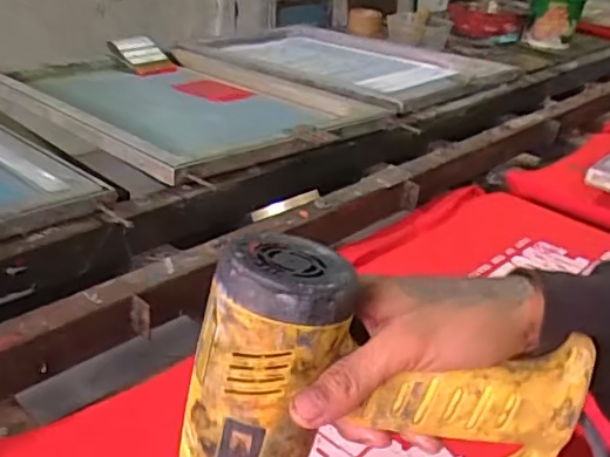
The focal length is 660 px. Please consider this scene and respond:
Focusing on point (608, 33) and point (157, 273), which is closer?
point (157, 273)

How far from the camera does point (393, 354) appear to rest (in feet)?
1.008

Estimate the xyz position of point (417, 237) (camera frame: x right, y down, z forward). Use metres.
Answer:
(0.156, 0.013, 0.930)

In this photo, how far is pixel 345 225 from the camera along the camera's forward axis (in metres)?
0.902

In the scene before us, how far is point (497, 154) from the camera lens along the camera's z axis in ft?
3.842

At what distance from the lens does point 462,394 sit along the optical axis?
320 mm

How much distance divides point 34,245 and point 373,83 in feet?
2.873

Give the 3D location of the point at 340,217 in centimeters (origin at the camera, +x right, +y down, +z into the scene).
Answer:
(4.7, -1.4, 89.2)

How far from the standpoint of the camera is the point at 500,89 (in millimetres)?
1398

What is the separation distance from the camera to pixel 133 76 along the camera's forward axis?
130.7 centimetres

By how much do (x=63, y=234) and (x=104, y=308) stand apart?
0.493ft

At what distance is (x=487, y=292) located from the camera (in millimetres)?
330

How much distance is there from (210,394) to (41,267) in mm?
471

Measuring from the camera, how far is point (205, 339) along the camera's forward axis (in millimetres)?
322

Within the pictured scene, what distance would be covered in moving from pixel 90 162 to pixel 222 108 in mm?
295

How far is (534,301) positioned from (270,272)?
5.14 inches

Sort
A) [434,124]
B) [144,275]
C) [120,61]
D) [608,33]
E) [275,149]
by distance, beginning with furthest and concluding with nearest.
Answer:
[608,33] > [120,61] > [434,124] > [275,149] > [144,275]

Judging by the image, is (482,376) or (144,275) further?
(144,275)

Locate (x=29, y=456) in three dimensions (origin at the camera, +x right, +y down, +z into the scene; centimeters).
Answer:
(-22.2, 18.4, 50.6)

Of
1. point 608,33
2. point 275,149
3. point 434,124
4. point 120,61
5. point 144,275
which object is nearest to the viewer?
point 144,275

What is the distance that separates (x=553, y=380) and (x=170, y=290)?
0.452 meters

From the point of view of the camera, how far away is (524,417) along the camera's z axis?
320mm

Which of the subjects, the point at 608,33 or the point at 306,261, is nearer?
the point at 306,261
